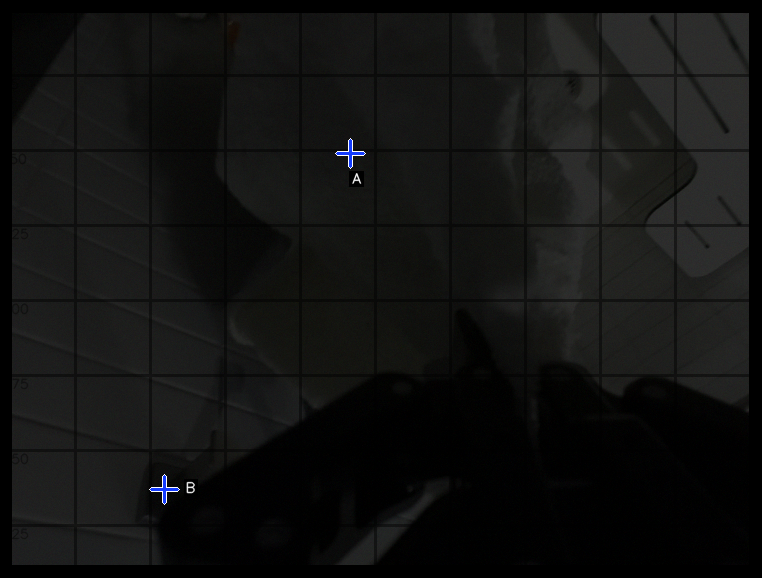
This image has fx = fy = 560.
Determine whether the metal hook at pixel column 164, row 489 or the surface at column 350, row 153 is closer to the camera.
surface at column 350, row 153
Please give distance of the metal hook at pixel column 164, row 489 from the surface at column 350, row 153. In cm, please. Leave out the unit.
37.2
